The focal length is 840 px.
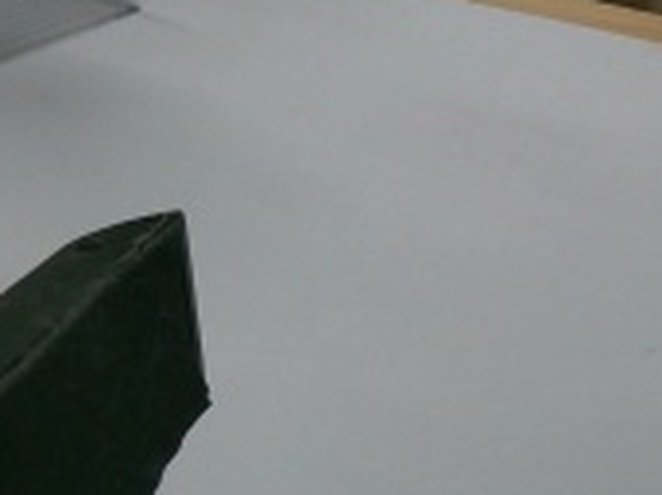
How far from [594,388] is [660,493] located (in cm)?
3.7

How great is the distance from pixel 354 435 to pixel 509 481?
0.138 feet

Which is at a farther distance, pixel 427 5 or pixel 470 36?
pixel 427 5

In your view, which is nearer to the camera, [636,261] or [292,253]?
[636,261]

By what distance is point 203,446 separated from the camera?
0.227 meters

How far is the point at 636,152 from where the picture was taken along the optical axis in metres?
0.324

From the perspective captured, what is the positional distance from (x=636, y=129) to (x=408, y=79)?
111 mm

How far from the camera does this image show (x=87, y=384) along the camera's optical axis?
0.256 ft

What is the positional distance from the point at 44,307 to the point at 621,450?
0.170 m

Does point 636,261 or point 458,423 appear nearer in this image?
point 458,423

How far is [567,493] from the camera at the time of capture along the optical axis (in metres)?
0.201

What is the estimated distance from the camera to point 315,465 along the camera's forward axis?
0.713ft

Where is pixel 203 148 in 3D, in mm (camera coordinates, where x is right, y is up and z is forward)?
(-49, 40, 352)

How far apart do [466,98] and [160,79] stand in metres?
0.143

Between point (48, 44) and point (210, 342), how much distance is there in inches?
10.17

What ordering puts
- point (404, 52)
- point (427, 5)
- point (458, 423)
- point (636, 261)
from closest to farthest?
1. point (458, 423)
2. point (636, 261)
3. point (404, 52)
4. point (427, 5)

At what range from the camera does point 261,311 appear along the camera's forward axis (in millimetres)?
267

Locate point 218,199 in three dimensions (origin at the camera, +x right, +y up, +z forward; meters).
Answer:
(-0.039, 0.018, 0.321)

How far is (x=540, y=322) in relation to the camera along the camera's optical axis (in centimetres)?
24.9

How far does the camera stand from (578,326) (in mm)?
247

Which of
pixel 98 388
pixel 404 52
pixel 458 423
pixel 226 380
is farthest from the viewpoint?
pixel 404 52

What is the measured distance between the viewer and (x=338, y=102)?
0.378 meters

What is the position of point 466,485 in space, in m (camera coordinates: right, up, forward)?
(0.034, -0.058, 0.207)
